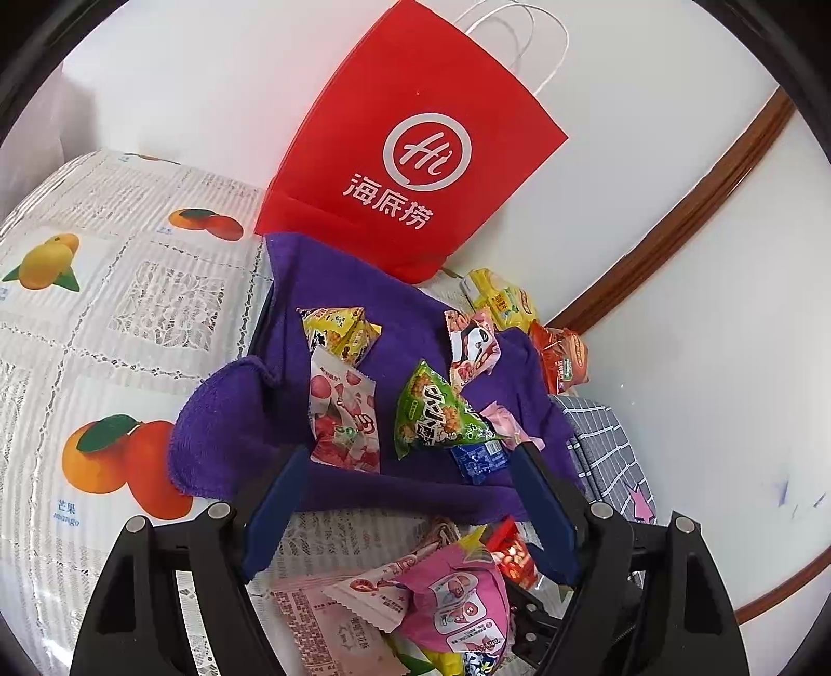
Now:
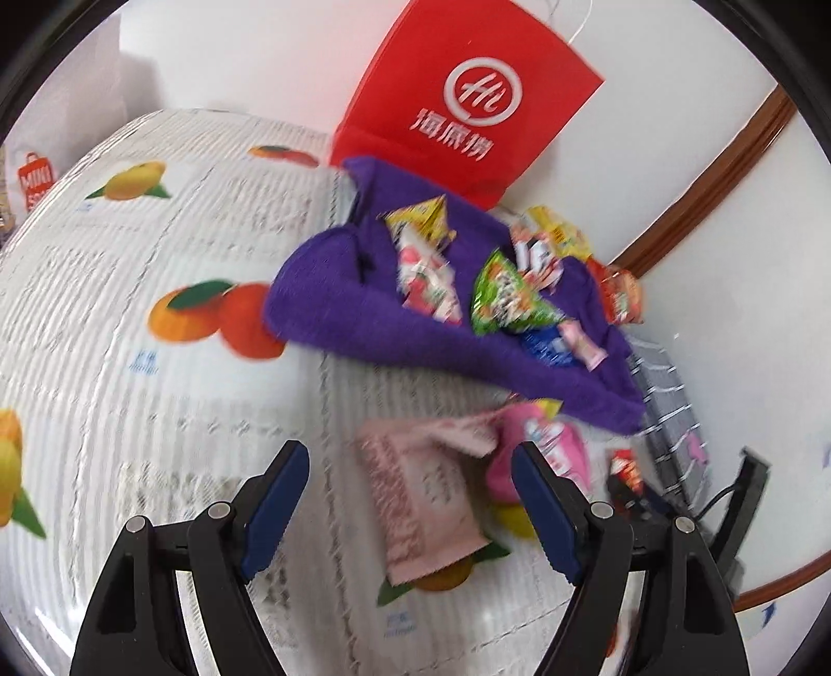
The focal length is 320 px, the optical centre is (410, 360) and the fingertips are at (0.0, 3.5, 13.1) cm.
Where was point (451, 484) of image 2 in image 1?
[367, 634]
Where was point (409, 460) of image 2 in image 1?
[323, 616]
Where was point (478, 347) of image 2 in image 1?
[395, 489]
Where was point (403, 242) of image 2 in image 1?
[314, 368]
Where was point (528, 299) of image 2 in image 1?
[457, 415]
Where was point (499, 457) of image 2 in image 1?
[413, 615]
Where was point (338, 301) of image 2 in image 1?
[239, 460]
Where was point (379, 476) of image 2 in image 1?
[297, 629]
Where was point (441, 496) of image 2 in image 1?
[357, 645]
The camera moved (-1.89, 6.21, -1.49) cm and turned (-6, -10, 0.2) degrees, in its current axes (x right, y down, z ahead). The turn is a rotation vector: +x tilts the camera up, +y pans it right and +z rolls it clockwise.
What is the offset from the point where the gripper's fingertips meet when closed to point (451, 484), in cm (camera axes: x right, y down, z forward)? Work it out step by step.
Match in image 1: (367, 634)
Lens distortion: too large to triangulate
Depth: about 14.5 cm
Right of the camera: about 2.0 cm
Down from the camera: about 6.0 cm
From the fingertips = (right, down, depth) - fingertips = (2.0, 6.0, 14.5) - (0.0, 3.5, 13.1) = (2.0, 2.5, 1.4) cm
Between the fingers? no
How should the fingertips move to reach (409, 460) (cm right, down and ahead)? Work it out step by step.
Match in image 1: (323, 616)
Lens distortion: too large to triangulate
Depth: about 14.5 cm
Right of the camera: about -0.1 cm
Down from the camera: about 4.7 cm
From the fingertips = (right, down, depth) - fingertips = (-0.1, 4.7, 14.5) - (0.0, 3.5, 13.1) = (-0.1, 1.2, 1.4) cm
Between the fingers? maybe
